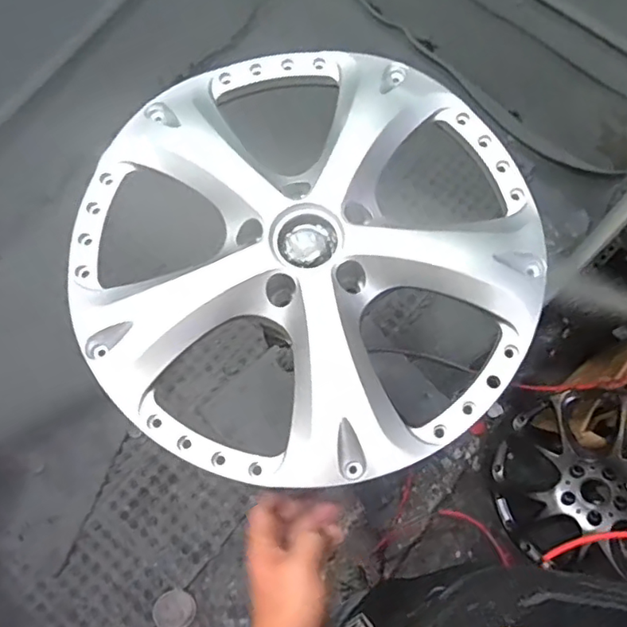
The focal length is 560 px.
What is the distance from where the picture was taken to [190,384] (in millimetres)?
1536

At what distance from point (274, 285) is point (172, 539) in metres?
1.103

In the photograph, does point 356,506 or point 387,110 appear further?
point 356,506

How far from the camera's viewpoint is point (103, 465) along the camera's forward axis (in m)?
1.518

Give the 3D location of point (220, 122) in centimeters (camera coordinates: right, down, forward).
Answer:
(-9.6, -19.8, 60.6)

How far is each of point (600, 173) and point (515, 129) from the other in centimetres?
30.5

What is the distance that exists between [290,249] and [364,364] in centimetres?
13.5

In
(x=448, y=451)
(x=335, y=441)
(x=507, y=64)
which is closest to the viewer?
(x=335, y=441)

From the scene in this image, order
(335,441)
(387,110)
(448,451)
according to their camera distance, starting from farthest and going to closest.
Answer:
(448,451), (387,110), (335,441)

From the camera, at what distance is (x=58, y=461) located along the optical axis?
151.3 cm

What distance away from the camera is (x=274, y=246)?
54.5 centimetres

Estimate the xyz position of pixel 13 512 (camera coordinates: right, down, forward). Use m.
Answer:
(-0.776, 0.519, 1.465)

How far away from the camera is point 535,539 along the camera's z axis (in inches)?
53.45

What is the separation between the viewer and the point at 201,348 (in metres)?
1.575

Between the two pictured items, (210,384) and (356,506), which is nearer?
(356,506)

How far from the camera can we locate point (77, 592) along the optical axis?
1.390m

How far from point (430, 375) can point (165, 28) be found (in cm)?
143.0

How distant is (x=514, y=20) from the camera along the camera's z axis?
1.517m

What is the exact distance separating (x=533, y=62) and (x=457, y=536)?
1.324 metres

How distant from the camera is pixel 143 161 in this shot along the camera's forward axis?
591 mm

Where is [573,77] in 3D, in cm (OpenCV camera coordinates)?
(69.5, -62.6, 149.5)

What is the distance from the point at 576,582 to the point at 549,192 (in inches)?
64.04
